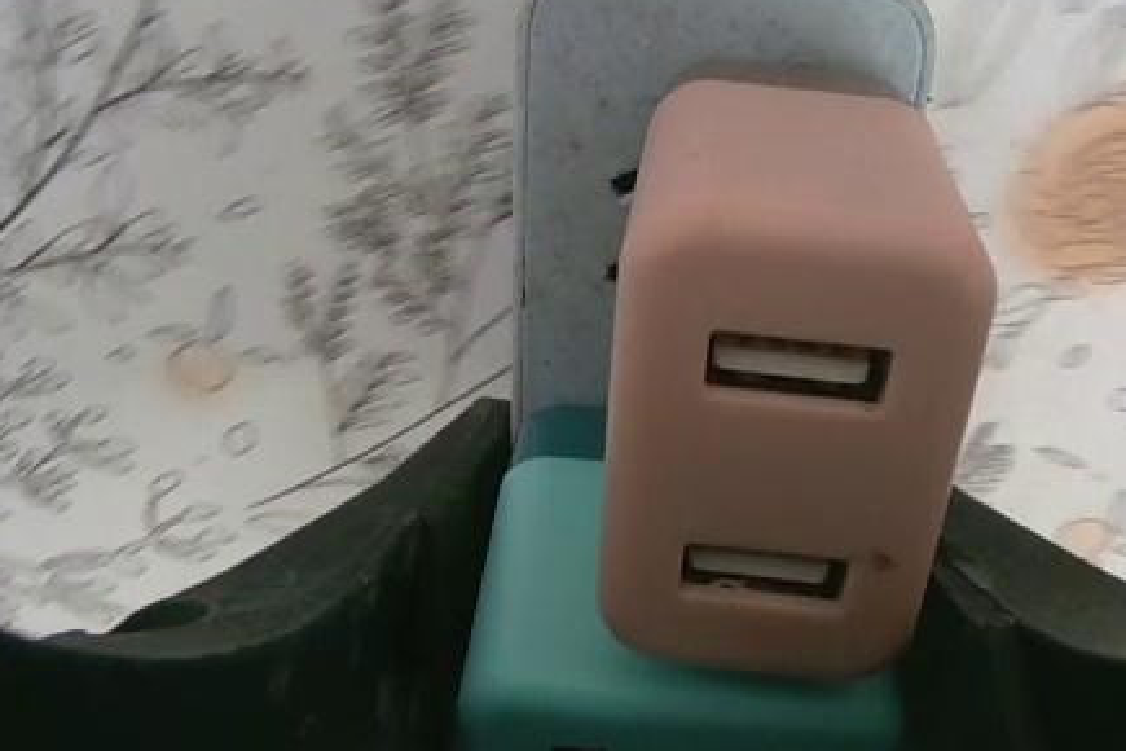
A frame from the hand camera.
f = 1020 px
[request] Would you mind estimating how wide the pink plug at x=793, y=374 is? Report lengths in cm. Answer in JSON.
[reply] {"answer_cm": 2.7}
[request] How far does the camera sit from the small grey-blue socket strip? Report lengths in cm. Answer in JSON.
[reply] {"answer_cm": 10.5}
[request] what depth is the pink plug at x=793, y=374 at
Report lengths in cm. Answer in JSON.
[reply] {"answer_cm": 7.7}
[request] Depth of the teal plug at x=679, y=710 from the viewer? Report lengths in cm. Answer in JSON.
[reply] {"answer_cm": 8.8}
